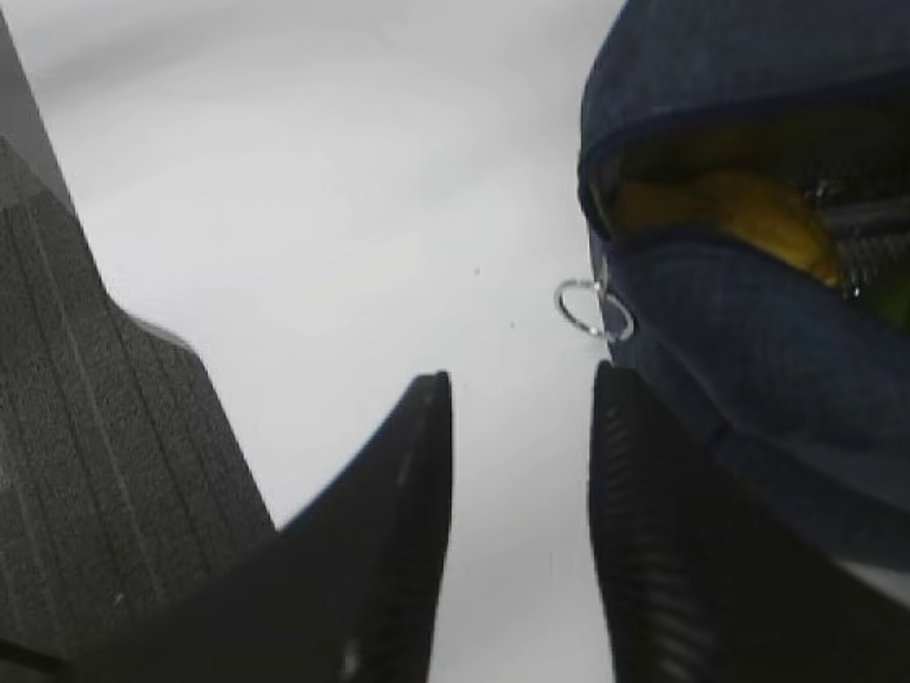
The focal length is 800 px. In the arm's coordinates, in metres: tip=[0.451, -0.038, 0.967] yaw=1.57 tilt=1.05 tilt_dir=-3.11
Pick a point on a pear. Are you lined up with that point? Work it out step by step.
Pear: at (747, 207)
Going straight down, the gripper lands at: (541, 657)
Offset right in the image ≈ 0.082 m
Offset up in the image ≈ 0.138 m
Image right, in the arm's axes = (cos(yaw), sin(yaw)) = (cos(1.57), sin(1.57)) = (0.001, 1.000)
Image up, in the arm's axes = (-sin(yaw), cos(yaw)) = (-1.000, 0.001)
Move = offset right · image right + offset up · image up = 0.082 · (0.001, 1.000) + 0.138 · (-1.000, 0.001) = (-0.138, 0.082) m
Goal = tip + move = (0.451, -0.038) + (-0.138, 0.082) = (0.313, 0.044) m
Length of the move = √((-0.138)² + 0.082²) = 0.161 m
Lined up (within 0.02 m)? 0.161 ≥ 0.02, so no
